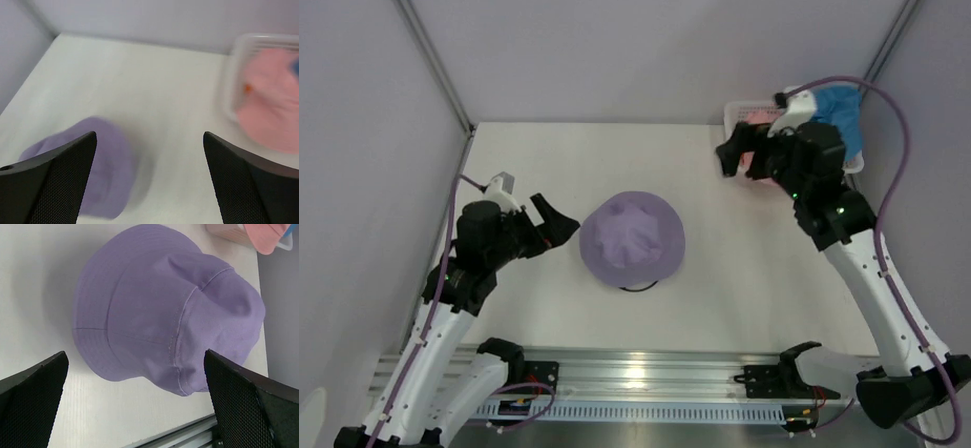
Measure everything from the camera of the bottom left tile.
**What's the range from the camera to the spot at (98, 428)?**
37.6 centimeters

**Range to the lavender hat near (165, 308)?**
20.5 centimeters

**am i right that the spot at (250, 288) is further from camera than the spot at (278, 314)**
no

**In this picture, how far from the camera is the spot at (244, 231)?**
54.5 centimeters

